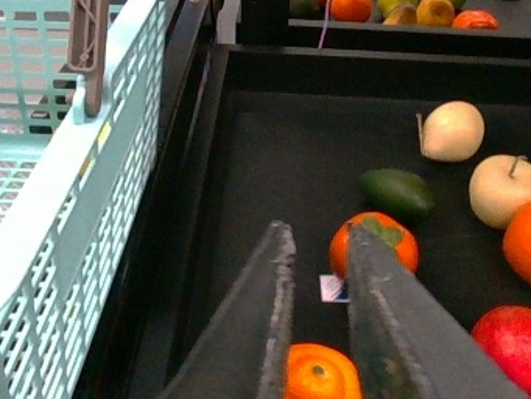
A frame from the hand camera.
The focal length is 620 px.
Would a 4 cm slot accommodate the pale rounded fruit at <452, 133> widthwise? (Y/N)
N
